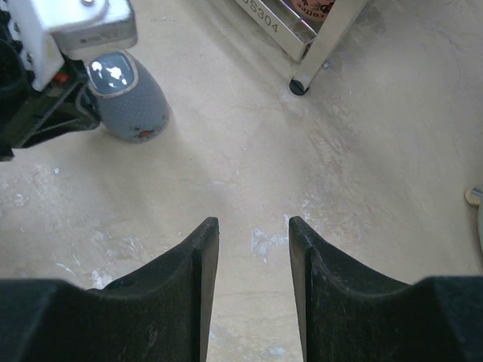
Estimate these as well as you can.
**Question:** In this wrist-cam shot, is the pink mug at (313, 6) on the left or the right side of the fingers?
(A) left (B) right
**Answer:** (B) right

